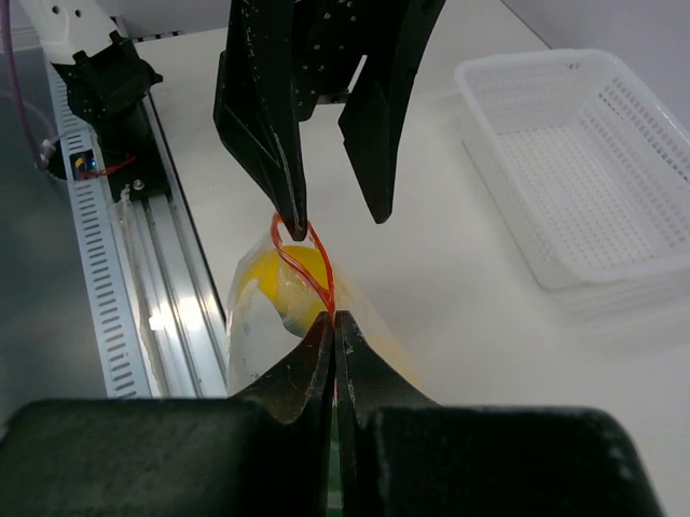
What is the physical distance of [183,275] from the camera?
0.495 meters

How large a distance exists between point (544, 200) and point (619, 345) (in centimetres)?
21.2

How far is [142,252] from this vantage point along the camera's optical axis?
19.81 inches

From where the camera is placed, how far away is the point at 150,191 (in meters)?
0.537

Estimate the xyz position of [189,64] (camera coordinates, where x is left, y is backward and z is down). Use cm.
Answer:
(25.1, -67.6, -32.0)

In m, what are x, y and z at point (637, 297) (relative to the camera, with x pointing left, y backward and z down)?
(-0.369, -0.527, 0.045)

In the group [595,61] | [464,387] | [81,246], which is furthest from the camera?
[595,61]

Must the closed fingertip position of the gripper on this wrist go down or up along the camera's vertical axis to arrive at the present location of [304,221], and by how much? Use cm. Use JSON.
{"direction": "up", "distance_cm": 4.1}

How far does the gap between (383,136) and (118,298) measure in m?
0.385

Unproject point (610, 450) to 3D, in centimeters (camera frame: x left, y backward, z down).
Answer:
(-2.0, -3.2, 1.4)

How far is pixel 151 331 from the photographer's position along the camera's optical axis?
459 millimetres

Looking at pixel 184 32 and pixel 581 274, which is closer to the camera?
pixel 581 274

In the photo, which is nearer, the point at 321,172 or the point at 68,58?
the point at 68,58

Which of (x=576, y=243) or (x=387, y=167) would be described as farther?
(x=576, y=243)

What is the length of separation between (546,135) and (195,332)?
1.910ft

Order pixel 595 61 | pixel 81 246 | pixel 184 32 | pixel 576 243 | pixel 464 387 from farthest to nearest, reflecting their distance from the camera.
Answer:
pixel 184 32, pixel 595 61, pixel 576 243, pixel 81 246, pixel 464 387

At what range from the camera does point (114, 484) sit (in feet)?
0.098

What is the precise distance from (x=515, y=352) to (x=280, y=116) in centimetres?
40.0

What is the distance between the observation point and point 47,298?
467 mm

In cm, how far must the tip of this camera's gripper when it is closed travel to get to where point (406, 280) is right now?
37.3

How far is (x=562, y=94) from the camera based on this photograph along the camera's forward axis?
0.634m

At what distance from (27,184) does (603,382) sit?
74.1 cm

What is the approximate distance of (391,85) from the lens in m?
0.215

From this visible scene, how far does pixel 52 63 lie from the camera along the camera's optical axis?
0.443 metres

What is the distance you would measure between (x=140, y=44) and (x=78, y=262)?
41.5cm

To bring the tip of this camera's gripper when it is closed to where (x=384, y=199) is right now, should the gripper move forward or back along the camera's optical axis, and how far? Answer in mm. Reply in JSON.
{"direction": "forward", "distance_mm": 90}

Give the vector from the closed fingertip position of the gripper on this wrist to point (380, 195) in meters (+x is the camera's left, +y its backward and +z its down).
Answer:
(-0.024, -0.092, -0.058)
